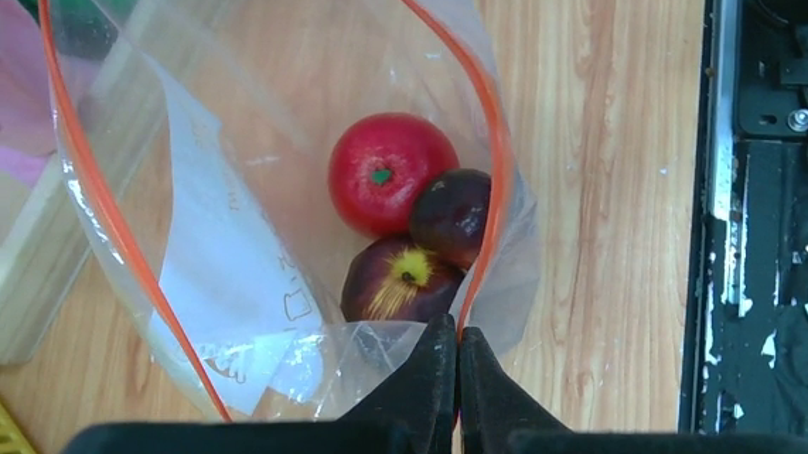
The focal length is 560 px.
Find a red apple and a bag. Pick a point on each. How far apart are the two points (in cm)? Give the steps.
Red apple: at (389, 153), depth ≈ 29.6 cm
Bag: at (229, 85), depth ≈ 40.7 cm
Gap across the image ≈ 15.2 cm
Depth gap = 40.7 − 29.6 = 11.1 cm
Total distance = √(gap across the image² + depth gap²) = √(15.2² + 11.1²) = 18.8 cm
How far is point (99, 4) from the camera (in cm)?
33.9
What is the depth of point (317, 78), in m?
0.397
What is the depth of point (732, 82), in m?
0.352
